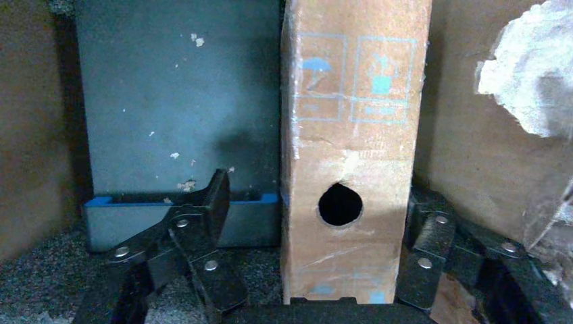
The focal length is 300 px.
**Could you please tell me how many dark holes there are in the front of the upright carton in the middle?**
One hole

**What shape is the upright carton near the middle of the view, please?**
It is a tall, narrow rectangular box.

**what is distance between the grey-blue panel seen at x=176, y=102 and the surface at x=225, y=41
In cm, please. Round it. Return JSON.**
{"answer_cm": 5}

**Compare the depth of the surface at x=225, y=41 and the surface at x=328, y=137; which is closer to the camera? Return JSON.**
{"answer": "surface at x=328, y=137"}

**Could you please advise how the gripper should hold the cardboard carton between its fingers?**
Gently, by its two sides, without crushing it

